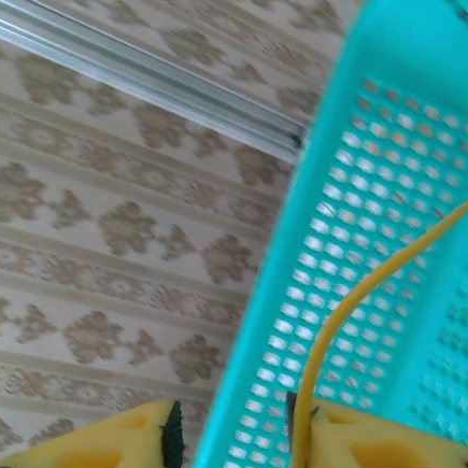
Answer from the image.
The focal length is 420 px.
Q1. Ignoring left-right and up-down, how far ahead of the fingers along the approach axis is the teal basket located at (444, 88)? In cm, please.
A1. Approx. 18.7 centimetres.

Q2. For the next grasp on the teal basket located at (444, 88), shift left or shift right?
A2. I'm going with right.

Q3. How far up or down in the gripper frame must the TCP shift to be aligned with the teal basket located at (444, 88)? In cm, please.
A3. The gripper should go 5.9 centimetres up.

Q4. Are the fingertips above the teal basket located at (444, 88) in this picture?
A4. No.

